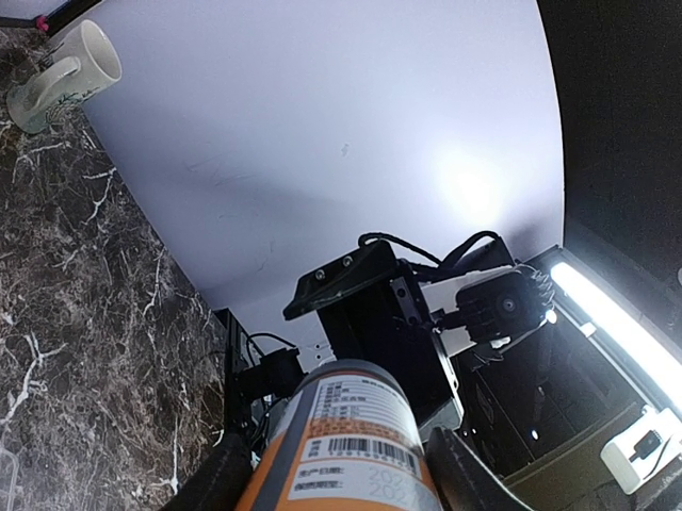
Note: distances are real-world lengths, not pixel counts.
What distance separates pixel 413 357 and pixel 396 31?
0.630 m

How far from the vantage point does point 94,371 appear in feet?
1.070

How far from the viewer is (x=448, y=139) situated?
733 millimetres

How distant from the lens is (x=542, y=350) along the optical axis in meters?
3.750

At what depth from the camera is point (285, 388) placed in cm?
61.0

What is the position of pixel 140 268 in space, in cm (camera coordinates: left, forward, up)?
(29.9, 51.9, -1.8)

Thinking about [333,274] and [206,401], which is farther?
[206,401]

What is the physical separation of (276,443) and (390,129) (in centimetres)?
69.9

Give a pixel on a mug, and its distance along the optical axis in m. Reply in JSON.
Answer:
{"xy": [62, 66], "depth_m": 0.268}

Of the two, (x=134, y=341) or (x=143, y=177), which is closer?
(x=134, y=341)

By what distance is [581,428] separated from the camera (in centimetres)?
324.6

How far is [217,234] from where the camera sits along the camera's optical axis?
740 millimetres

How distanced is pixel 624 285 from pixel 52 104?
3057mm

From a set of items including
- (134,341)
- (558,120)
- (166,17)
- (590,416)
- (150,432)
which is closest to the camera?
(150,432)

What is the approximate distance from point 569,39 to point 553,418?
13.951 ft

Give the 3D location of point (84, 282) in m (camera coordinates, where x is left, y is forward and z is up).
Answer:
(0.298, 0.372, -0.031)

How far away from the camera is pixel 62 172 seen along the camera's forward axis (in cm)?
39.3

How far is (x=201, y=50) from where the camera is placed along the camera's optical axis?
1.834ft
